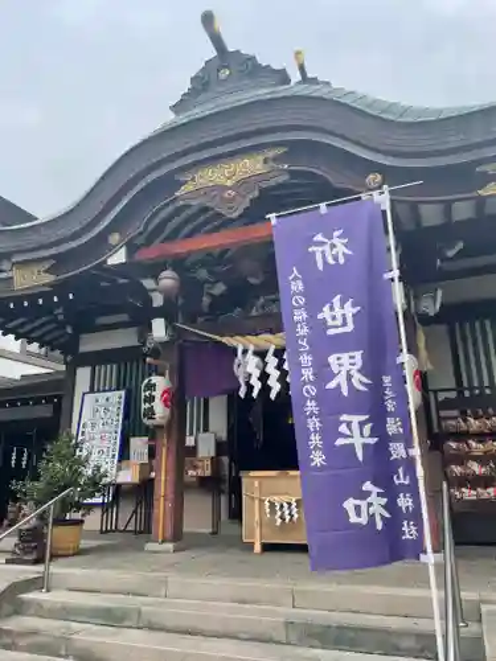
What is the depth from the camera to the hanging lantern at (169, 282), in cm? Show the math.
Edges: (168, 268), (168, 299)
Actual span across the line of sight: about 37.4 cm
Span in the image = 299 - 268 = 31 px
Focal length: about 510 px
Depth = focal length * actual span / span in the image = 510 * 37.4 / 31 = 615.3 cm
